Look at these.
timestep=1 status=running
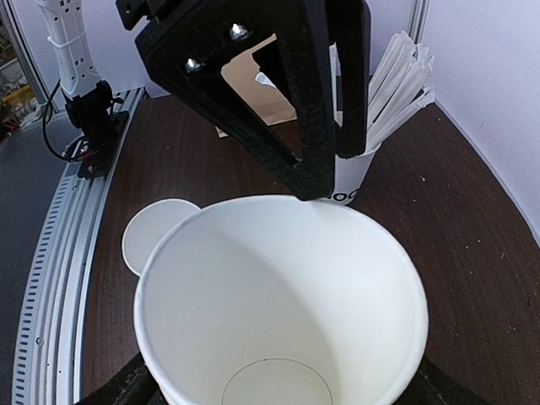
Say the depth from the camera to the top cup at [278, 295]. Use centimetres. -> 12.9 centimetres.
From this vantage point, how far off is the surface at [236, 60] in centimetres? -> 40.7 centimetres.
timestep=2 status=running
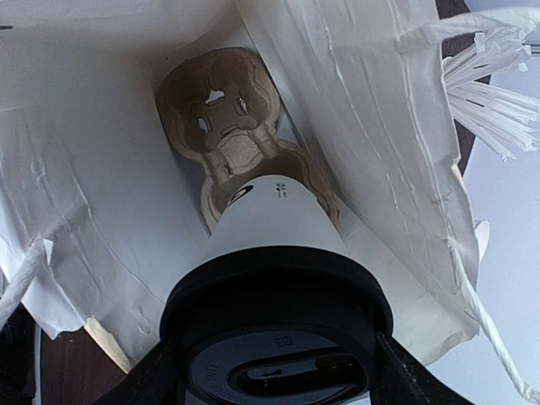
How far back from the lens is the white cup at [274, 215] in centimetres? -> 12.0 centimetres.
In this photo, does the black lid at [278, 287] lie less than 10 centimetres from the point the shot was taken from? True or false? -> True.
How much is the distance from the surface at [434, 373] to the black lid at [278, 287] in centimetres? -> 68.5 centimetres.
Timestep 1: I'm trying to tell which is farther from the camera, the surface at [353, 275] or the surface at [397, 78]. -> The surface at [397, 78].
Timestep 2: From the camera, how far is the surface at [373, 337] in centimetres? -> 8.1 centimetres.
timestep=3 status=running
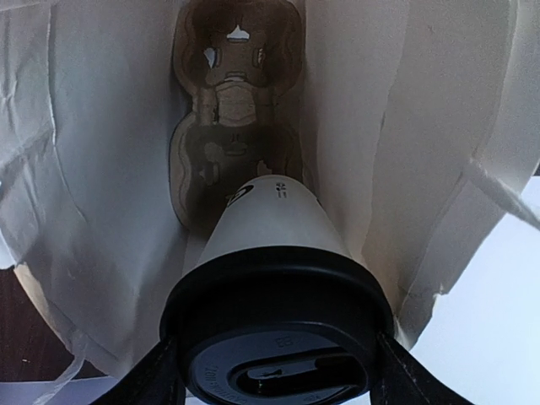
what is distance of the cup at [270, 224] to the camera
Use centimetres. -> 11.2 centimetres.
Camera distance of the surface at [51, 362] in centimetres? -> 29.8 centimetres.
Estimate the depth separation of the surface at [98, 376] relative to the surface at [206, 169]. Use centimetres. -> 20.2 centimetres.
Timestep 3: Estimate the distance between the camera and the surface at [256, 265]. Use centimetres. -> 7.8 centimetres.
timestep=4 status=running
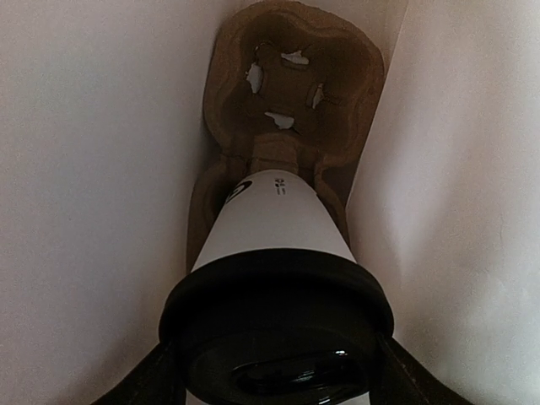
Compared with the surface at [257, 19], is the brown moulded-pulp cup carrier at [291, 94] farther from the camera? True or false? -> True.
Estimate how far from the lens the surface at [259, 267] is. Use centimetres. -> 7.9 centimetres.
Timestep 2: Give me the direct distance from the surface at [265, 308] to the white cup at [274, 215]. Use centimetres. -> 5.2 centimetres.
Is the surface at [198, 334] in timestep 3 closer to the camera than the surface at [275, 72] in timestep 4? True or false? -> True.
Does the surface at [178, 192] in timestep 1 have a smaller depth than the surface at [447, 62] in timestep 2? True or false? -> False.
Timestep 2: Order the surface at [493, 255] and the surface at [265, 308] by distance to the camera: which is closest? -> The surface at [265, 308].
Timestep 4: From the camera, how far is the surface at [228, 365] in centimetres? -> 7.6 centimetres.
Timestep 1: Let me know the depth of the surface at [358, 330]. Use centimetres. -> 10.9 centimetres.
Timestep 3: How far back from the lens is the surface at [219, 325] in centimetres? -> 7.4 centimetres.
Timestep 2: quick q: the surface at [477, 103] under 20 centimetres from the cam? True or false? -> False.
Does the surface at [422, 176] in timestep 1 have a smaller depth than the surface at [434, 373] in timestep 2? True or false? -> True.
